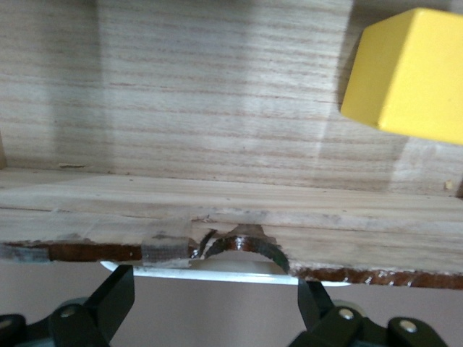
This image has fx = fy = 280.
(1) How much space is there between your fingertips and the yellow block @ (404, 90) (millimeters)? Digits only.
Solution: 136
